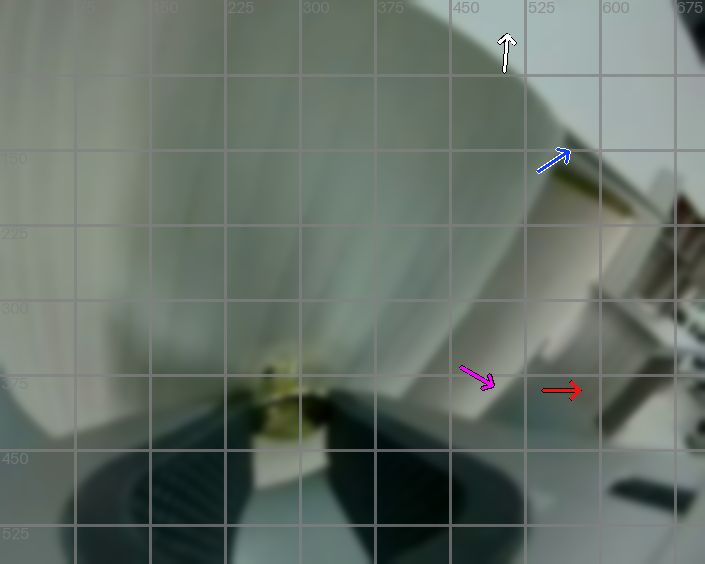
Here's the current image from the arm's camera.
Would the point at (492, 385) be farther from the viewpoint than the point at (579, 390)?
No.
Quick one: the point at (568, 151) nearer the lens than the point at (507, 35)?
Yes.
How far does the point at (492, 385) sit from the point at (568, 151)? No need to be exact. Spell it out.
Fifty-seven centimetres.
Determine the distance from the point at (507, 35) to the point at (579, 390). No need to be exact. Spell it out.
One hundred forty-six centimetres.
